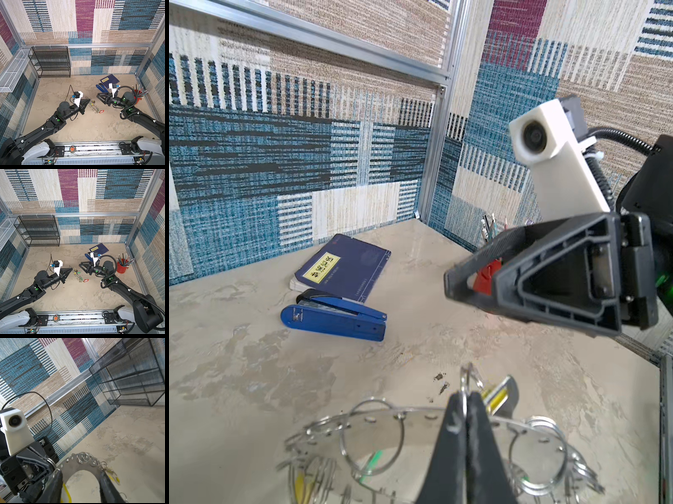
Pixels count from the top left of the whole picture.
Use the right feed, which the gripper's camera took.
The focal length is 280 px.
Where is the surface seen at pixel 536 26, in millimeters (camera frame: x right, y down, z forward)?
(254, -464, 575)

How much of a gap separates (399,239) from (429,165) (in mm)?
246

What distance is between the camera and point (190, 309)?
0.476 metres

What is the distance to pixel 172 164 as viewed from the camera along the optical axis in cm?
47.4

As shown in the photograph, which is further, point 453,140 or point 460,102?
point 453,140

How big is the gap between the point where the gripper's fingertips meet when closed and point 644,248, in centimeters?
13.5

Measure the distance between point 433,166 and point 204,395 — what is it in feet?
2.261

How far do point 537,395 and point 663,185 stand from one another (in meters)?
0.362

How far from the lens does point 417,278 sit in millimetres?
636

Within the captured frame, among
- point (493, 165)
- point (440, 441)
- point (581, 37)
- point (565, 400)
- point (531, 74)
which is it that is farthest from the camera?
point (493, 165)

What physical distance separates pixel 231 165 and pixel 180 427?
36.4cm

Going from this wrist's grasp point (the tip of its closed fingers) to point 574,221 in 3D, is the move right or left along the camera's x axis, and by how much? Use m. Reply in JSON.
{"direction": "right", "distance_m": 0.073}

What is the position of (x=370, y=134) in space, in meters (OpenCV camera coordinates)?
(-0.112, -0.261, 0.685)

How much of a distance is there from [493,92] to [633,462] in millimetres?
733

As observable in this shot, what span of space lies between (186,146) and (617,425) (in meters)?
0.765

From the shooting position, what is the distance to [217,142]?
499 mm

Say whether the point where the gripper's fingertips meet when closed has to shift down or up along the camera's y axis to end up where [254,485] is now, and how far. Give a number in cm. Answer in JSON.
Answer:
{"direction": "down", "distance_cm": 16.5}

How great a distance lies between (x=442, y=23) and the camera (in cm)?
67.6

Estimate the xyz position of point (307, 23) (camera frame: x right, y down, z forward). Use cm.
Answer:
(-17.4, -34.0, 47.2)

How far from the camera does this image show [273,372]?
41.1 centimetres

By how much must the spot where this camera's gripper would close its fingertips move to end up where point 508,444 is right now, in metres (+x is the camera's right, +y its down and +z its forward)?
(0.060, 0.101, 0.136)

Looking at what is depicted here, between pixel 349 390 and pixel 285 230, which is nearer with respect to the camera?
pixel 349 390

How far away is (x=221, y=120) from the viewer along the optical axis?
1.602ft

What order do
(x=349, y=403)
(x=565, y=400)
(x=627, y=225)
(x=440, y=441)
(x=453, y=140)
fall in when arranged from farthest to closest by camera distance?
(x=453, y=140) > (x=565, y=400) > (x=349, y=403) > (x=627, y=225) > (x=440, y=441)

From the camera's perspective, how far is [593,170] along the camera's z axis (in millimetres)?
168

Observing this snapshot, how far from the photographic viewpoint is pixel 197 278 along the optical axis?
0.563 meters

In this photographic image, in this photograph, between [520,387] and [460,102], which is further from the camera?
[460,102]
